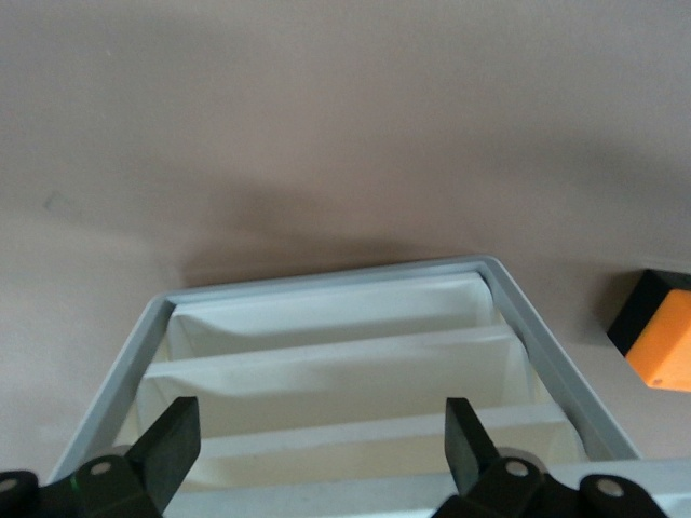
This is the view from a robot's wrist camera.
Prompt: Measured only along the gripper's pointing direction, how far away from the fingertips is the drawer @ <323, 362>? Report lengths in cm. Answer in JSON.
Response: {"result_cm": 11.3}

